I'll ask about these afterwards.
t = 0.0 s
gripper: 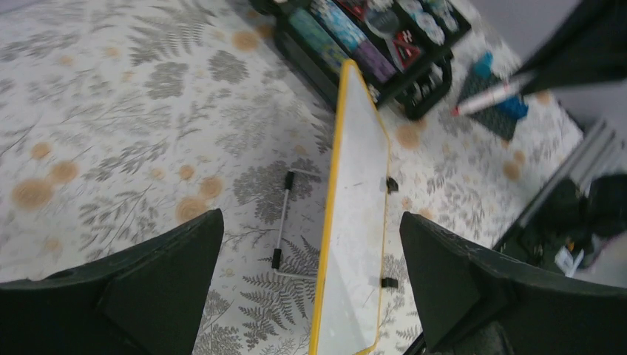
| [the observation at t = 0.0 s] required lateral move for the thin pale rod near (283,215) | left |
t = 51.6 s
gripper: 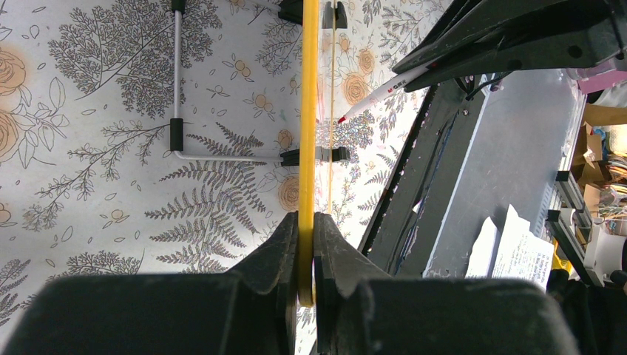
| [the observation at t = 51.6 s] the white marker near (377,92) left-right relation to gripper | right |
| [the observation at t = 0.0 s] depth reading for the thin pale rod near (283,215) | 449 mm |
